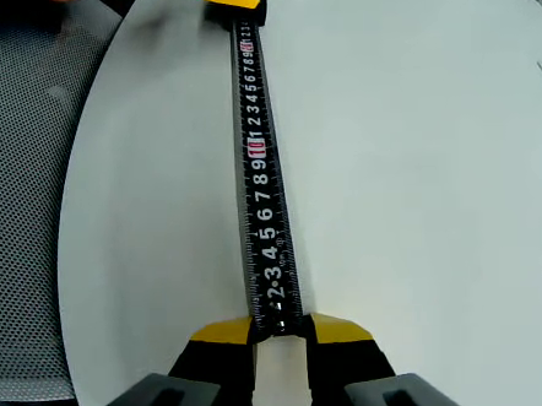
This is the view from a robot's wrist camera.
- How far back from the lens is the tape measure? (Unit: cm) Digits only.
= 12.0
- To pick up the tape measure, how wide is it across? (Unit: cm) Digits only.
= 2.3
